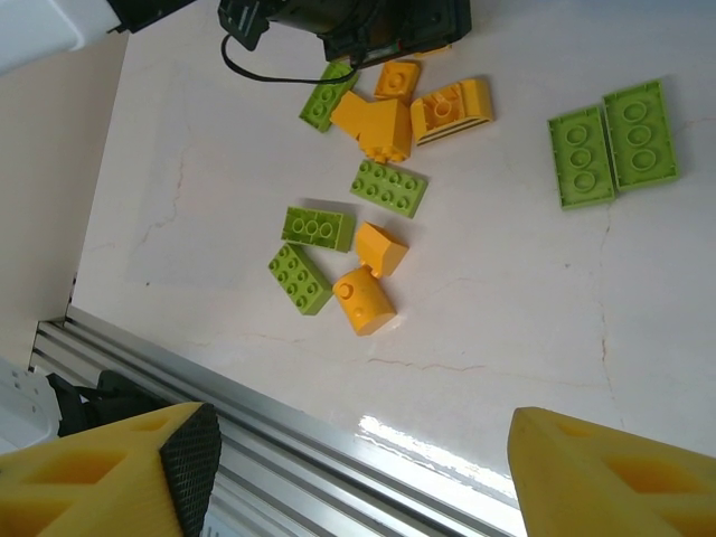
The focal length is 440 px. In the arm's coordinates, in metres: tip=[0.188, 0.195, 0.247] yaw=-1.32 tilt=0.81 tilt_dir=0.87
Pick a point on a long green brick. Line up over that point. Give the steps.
Long green brick: at (307, 226)
Going straight down, the gripper lands at: (544, 367)
Gap right in the picture ≈ -0.185 m
Gap up in the picture ≈ 0.117 m
Picture right, in the arm's axes = (cos(yaw), sin(yaw)) = (cos(-1.32), sin(-1.32)) = (0.248, -0.969)
Picture up, in the arm's axes = (-sin(yaw), cos(yaw)) = (0.969, 0.248)
Move = gap right × picture right + gap up × picture up = -0.185 × (0.248, -0.969) + 0.117 × (0.969, 0.248) = (0.067, 0.208) m
New position = tip + move = (0.188, 0.195) + (0.067, 0.208) = (0.255, 0.403) m
Distance to move = √(0.067² + 0.208²) = 0.219 m
Lined up already (within 0.02 m)? 0.219 ≥ 0.02, so no
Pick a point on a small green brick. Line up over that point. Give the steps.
Small green brick: at (386, 187)
Going straight down, the gripper lands at: (544, 367)
Gap right in the picture ≈ -0.112 m
Gap up in the picture ≈ 0.143 m
Picture right, in the arm's axes = (cos(yaw), sin(yaw)) = (cos(-1.32), sin(-1.32)) = (0.248, -0.969)
Picture up, in the arm's axes = (-sin(yaw), cos(yaw)) = (0.969, 0.248)
Move = gap right × picture right + gap up × picture up = -0.112 × (0.248, -0.969) + 0.143 × (0.969, 0.248) = (0.111, 0.144) m
New position = tip + move = (0.188, 0.195) + (0.111, 0.144) = (0.299, 0.339) m
Distance to move = √(0.111² + 0.144²) = 0.182 m
Lined up already (within 0.02 m)? 0.182 ≥ 0.02, so no
